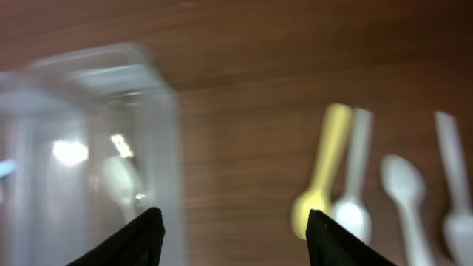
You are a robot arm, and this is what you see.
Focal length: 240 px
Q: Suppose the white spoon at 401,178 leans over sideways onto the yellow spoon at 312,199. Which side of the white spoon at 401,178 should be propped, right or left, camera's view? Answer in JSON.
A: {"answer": "left"}
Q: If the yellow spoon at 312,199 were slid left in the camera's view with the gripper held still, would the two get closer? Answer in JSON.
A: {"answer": "yes"}
